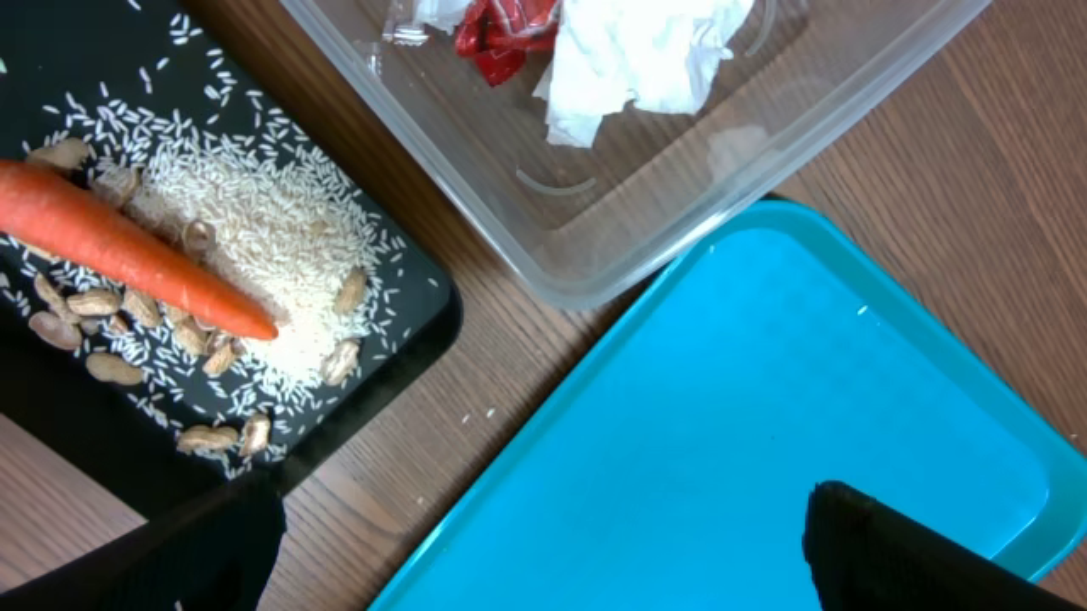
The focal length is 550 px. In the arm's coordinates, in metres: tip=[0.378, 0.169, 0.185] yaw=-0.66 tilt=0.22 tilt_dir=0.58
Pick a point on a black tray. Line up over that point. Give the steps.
Black tray: at (77, 44)
Going straight down, the gripper lands at: (516, 283)
Offset right in the image ≈ -0.190 m
Offset up in the image ≈ 0.107 m
Image right, in the arm's axes = (cos(yaw), sin(yaw)) = (cos(-0.66), sin(-0.66)) = (0.790, -0.613)
Image up, in the arm's axes = (-sin(yaw), cos(yaw)) = (0.613, 0.790)
Move = offset right × image right + offset up × image up = -0.190 × (0.790, -0.613) + 0.107 × (0.613, 0.790) = (-0.085, 0.201) m
Target = tip + move = (0.378, 0.169) + (-0.085, 0.201) = (0.293, 0.370) m
Distance to move = √((-0.085)² + 0.201²) = 0.218 m
Lined up before the move (within 0.02 m)? 0.218 ≥ 0.02, so no
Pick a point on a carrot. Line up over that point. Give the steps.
Carrot: at (55, 218)
Going straight down, the gripper lands at: (516, 283)
Offset right in the image ≈ -0.192 m
Offset up in the image ≈ 0.035 m
Image right, in the arm's axes = (cos(yaw), sin(yaw)) = (cos(-0.66), sin(-0.66)) = (0.790, -0.613)
Image up, in the arm's axes = (-sin(yaw), cos(yaw)) = (0.613, 0.790)
Move = offset right × image right + offset up × image up = -0.192 × (0.790, -0.613) + 0.035 × (0.613, 0.790) = (-0.130, 0.145) m
Target = tip + move = (0.378, 0.169) + (-0.130, 0.145) = (0.248, 0.314) m
Distance to move = √((-0.130)² + 0.145²) = 0.195 m
Lined up before the move (within 0.02 m)? 0.195 ≥ 0.02, so no
